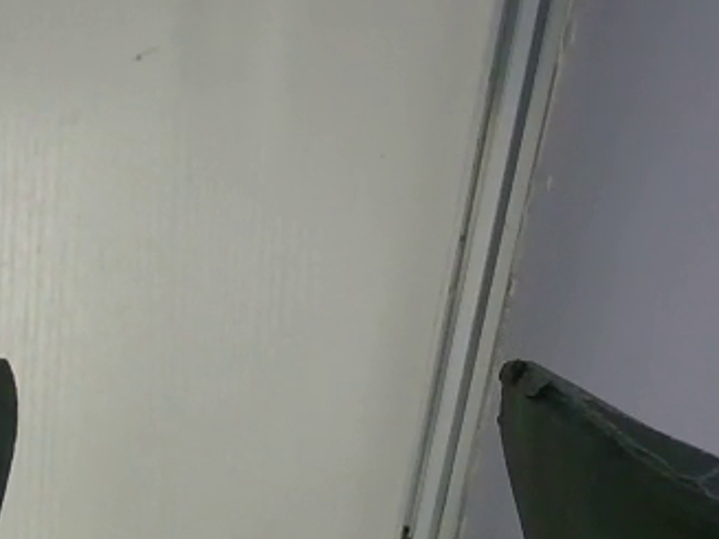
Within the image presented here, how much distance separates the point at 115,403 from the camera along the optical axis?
0.35 metres

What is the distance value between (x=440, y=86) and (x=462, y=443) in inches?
8.77

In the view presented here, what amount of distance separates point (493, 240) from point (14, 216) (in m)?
0.24

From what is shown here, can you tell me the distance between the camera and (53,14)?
0.29 m

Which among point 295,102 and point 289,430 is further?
point 289,430

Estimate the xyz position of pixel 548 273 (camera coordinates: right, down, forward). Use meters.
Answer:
(0.095, 0.002, 0.451)

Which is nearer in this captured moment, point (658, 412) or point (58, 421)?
point (58, 421)

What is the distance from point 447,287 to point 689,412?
0.12 metres

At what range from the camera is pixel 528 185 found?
44.4 centimetres

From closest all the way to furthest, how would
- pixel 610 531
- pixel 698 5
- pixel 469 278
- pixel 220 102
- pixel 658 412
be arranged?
pixel 610 531
pixel 220 102
pixel 698 5
pixel 658 412
pixel 469 278

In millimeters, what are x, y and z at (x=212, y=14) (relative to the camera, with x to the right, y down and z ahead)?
(-55, -95, 315)

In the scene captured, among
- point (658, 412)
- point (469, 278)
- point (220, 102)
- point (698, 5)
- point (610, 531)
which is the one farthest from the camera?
point (469, 278)

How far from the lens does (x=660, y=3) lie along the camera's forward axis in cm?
38.2

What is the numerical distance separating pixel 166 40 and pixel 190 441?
0.570 feet

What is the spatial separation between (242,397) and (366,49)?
15.9cm

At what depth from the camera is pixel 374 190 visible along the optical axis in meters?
0.37

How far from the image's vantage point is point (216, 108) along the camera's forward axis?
0.33m

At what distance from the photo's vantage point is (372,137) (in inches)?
14.34

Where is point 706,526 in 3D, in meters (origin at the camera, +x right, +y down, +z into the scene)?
(0.032, 0.024, 0.084)

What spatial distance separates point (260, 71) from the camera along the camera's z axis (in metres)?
0.33

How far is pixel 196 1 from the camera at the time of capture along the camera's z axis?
0.31 metres

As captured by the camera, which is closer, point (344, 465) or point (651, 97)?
point (651, 97)

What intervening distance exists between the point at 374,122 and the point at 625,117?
120mm
